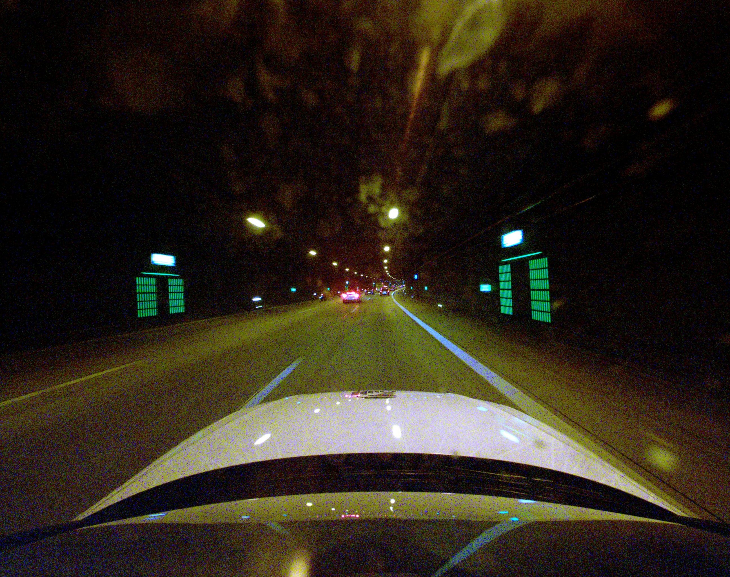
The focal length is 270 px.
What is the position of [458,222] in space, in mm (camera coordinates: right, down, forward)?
(5200, -3717, 15980)

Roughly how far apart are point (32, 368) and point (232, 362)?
150 inches

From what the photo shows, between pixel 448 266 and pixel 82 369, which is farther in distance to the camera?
pixel 448 266

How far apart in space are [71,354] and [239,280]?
14.6 m

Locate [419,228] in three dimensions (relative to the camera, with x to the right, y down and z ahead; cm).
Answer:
(306, -362, 1704)

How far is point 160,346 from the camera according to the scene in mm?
7454

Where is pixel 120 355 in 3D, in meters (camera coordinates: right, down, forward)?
(-5.91, 1.60, 6.46)

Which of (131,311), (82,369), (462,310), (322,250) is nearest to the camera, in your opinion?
(82,369)

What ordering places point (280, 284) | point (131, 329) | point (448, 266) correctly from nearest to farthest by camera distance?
point (131, 329)
point (448, 266)
point (280, 284)

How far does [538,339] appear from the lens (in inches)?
304

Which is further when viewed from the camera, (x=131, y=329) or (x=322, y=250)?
(x=322, y=250)

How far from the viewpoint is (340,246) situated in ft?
74.3

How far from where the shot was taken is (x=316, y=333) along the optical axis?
9.46 m

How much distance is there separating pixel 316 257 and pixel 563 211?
78.5ft

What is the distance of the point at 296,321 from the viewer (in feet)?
42.6

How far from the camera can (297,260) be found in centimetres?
3079

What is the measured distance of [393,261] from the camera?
38.1m

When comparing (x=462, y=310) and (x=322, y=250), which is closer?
(x=462, y=310)

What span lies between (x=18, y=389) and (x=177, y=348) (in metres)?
2.94

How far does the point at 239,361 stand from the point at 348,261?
2938cm

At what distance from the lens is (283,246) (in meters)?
21.2

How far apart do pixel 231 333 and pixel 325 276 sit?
42034 mm

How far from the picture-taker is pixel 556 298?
8.52 metres
